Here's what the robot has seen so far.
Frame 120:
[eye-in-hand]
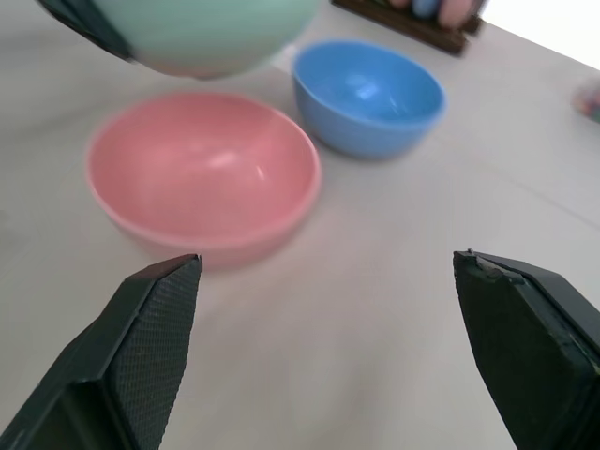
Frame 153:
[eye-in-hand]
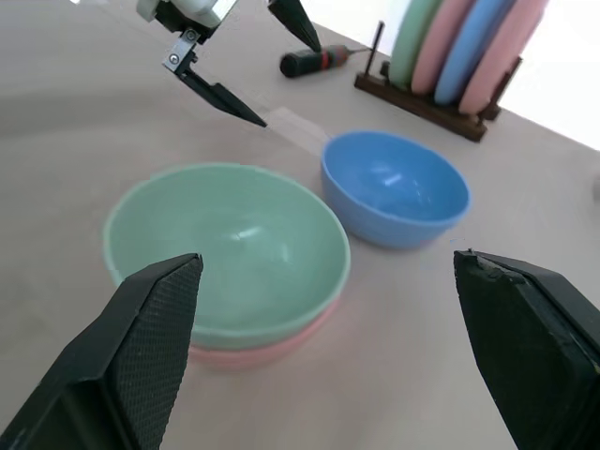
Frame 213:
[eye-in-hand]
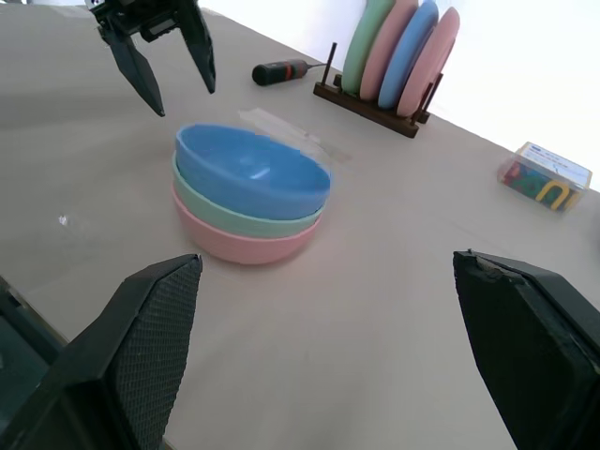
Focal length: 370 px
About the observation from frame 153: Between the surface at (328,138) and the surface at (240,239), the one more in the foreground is the surface at (240,239).
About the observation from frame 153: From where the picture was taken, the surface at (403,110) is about 22 inches away.
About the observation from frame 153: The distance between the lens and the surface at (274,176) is 10 inches.
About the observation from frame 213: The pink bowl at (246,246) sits 11 inches from the camera.
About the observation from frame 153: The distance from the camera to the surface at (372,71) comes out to 26 inches.
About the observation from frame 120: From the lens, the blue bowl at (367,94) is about 14 inches away.
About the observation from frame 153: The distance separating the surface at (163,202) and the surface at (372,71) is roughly 21 inches.
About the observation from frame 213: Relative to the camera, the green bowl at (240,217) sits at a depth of 11 inches.
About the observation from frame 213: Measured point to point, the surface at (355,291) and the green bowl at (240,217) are 5 inches apart.
